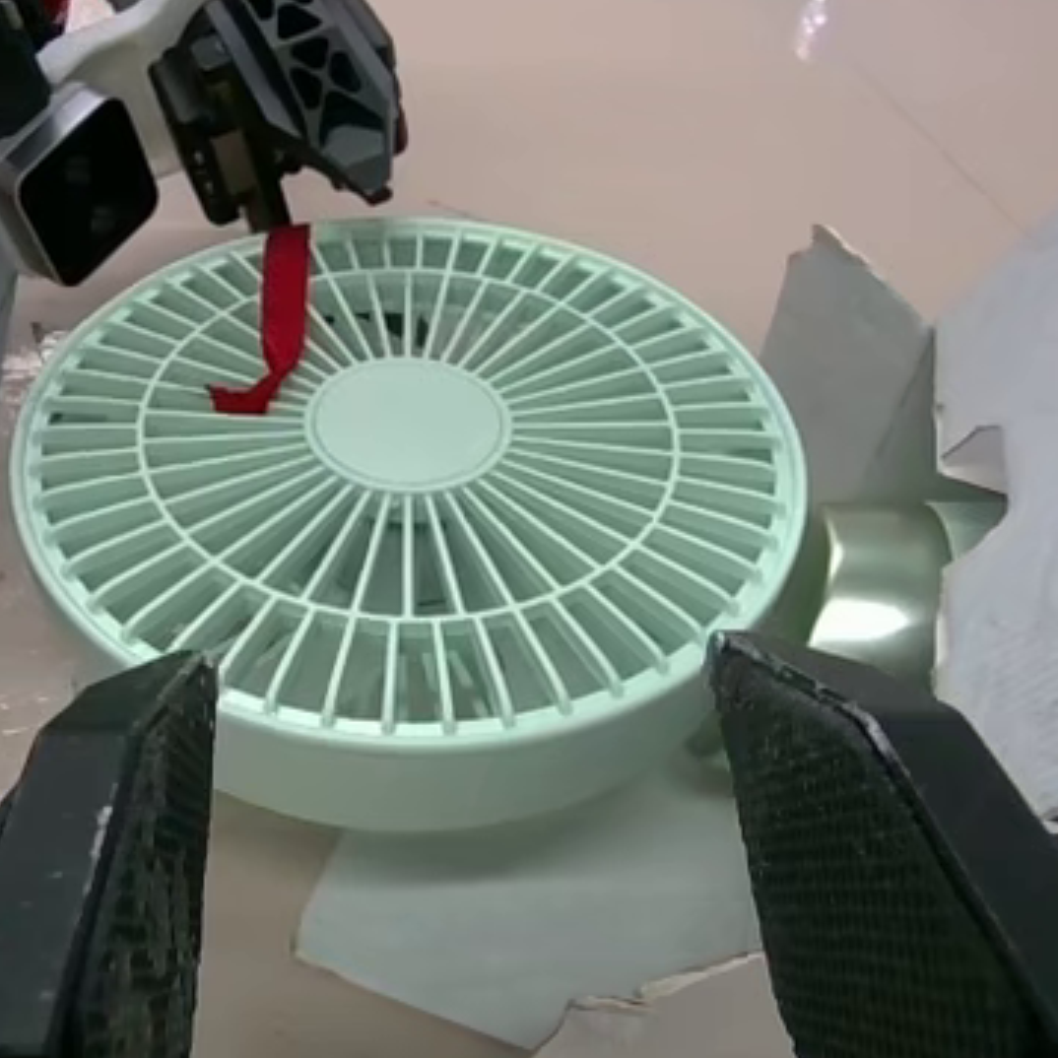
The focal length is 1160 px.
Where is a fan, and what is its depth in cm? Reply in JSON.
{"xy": [415, 483], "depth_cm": 20.7}
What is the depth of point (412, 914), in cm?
22.4
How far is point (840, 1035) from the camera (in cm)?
7.7
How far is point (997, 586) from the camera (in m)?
0.164
